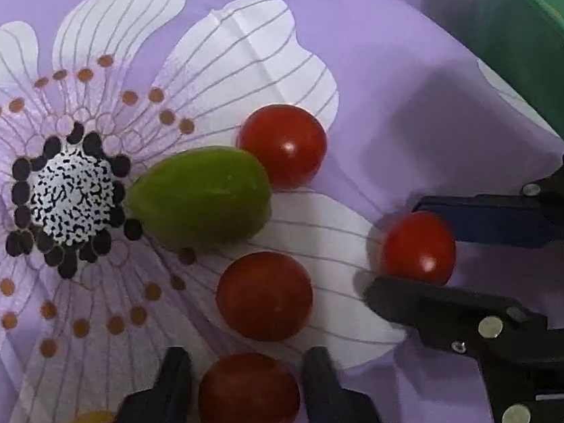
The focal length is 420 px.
distance from camera to the dark red tomato @ x=284, y=136? Give it in centimetres.
14.1 centimeters
how long the green fruit is? Give it in centimetres.
4.6 centimeters
Would a 1 centimeter slot accommodate the green fruit widthwise?
No
Say the depth of the green fruit. Give it in centimetres.
12.5 centimeters
